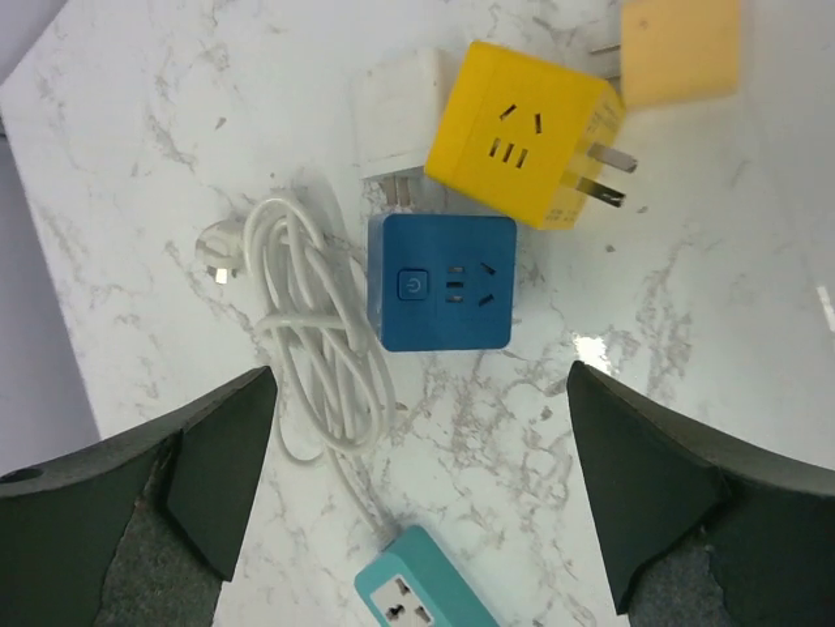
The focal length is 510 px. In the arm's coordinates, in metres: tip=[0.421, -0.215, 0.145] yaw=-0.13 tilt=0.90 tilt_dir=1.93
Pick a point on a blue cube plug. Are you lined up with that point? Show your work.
Blue cube plug: pixel (439, 268)
Spot straight below the gripper: (556, 324)
Gap right in the picture ≈ -0.031 m
Gap up in the picture ≈ 0.030 m
Picture right, in the arm's axes = (cos(yaw), sin(yaw)) = (cos(-0.13), sin(-0.13)) = (0.992, -0.130)
Picture up, in the arm's axes = (-sin(yaw), cos(yaw)) = (0.130, 0.992)
Move = gap right × picture right + gap up × picture up = -0.031 × (0.992, -0.130) + 0.030 × (0.130, 0.992) = (-0.027, 0.034) m
New position = tip + move = (0.421, -0.215) + (-0.027, 0.034) = (0.394, -0.181) m
Length of the move = √((-0.027)² + 0.034²) = 0.043 m
Lined up (within 0.02 m)? 0.043 ≥ 0.02, so no
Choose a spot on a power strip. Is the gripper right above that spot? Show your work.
Power strip: pixel (410, 587)
Spot straight below the gripper: (556, 324)
Gap right in the picture ≈ -0.075 m
Gap up in the picture ≈ -0.157 m
Picture right, in the arm's axes = (cos(yaw), sin(yaw)) = (cos(-0.13), sin(-0.13)) = (0.992, -0.130)
Picture up, in the arm's axes = (-sin(yaw), cos(yaw)) = (0.130, 0.992)
Move = gap right × picture right + gap up × picture up = -0.075 × (0.992, -0.130) + (-0.157) × (0.130, 0.992) = (-0.095, -0.146) m
New position = tip + move = (0.421, -0.215) + (-0.095, -0.146) = (0.326, -0.361) m
Length of the move = √((-0.095)² + (-0.146)²) = 0.174 m
Lined up (within 0.02 m)? 0.174 ≥ 0.02, so no
